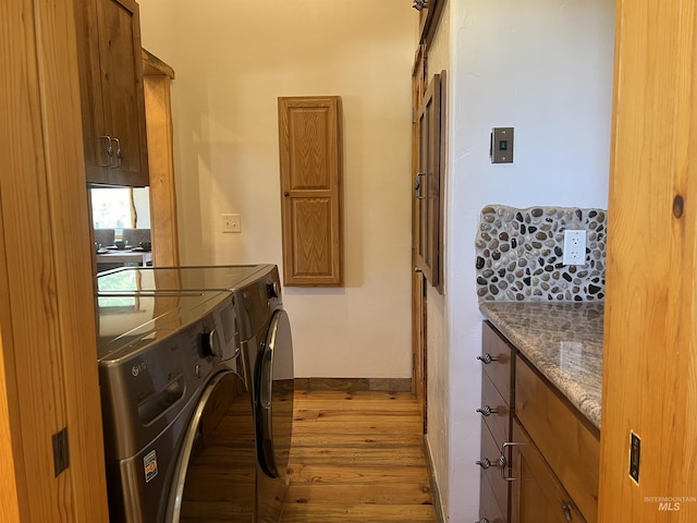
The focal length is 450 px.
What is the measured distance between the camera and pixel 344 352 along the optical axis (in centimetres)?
300

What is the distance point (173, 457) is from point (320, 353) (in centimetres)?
225

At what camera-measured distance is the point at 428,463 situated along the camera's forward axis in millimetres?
2100

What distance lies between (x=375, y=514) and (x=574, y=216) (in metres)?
1.37

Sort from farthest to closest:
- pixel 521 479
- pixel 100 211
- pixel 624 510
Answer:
1. pixel 100 211
2. pixel 521 479
3. pixel 624 510

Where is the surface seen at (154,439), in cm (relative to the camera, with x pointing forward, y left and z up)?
(73, 31, -29)

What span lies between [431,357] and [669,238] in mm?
1662

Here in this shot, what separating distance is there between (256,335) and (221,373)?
1.06ft

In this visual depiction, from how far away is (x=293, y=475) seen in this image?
208 centimetres

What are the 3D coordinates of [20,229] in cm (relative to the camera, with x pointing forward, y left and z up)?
(49, 36, 4)

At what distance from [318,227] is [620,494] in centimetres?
242

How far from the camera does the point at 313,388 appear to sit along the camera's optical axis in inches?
119

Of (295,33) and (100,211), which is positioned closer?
(295,33)

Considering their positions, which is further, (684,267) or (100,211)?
(100,211)

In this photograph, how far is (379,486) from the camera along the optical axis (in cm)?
200

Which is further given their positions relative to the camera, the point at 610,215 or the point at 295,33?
the point at 295,33

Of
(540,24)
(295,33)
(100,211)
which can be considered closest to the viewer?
(540,24)

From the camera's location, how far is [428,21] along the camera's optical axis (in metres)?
1.77

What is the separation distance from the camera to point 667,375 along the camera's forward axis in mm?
419

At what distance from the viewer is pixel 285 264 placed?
287cm

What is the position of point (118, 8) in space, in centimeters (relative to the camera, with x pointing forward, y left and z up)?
(166, 85, 94)

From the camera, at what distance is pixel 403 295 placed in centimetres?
295

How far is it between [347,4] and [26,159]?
275cm
